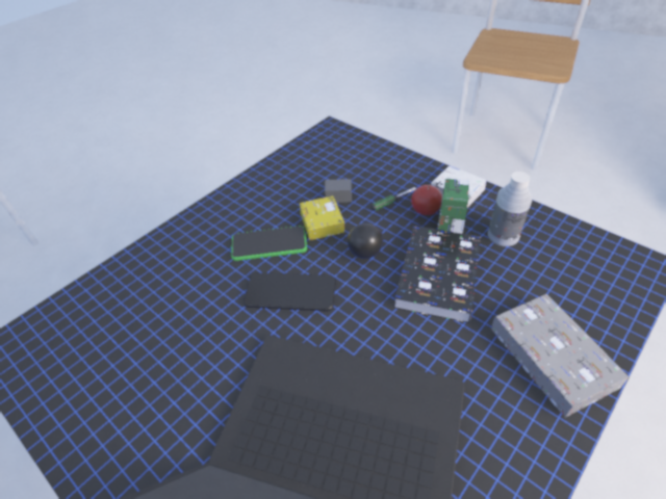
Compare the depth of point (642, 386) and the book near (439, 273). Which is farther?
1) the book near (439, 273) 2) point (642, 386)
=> 2)
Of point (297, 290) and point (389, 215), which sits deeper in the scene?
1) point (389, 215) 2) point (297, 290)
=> 1)
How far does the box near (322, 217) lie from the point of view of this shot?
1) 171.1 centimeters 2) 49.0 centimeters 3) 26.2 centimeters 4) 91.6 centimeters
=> 4)
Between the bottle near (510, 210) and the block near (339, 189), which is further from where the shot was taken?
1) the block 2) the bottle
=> 1)
